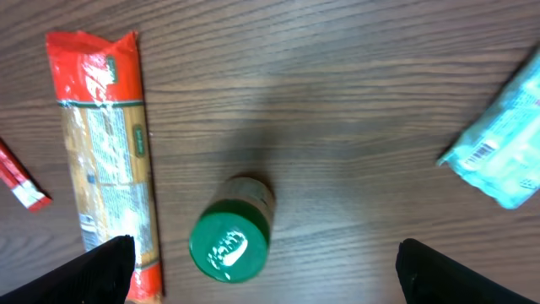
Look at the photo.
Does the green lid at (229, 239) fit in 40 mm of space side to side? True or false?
false
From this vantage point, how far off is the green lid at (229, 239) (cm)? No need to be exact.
21
